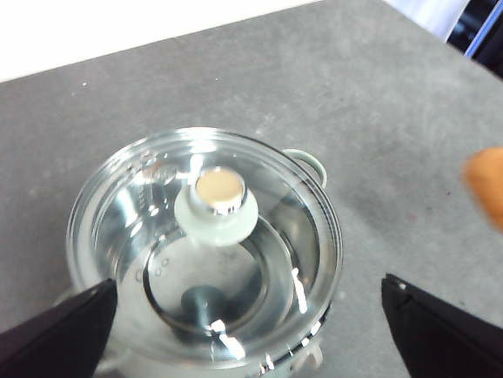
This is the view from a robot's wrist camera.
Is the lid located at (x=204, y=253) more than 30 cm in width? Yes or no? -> no
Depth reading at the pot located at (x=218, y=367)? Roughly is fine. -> 29 cm
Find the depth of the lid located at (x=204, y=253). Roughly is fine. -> 48 cm
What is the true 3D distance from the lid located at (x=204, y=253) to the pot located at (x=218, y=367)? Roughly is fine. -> 20 cm
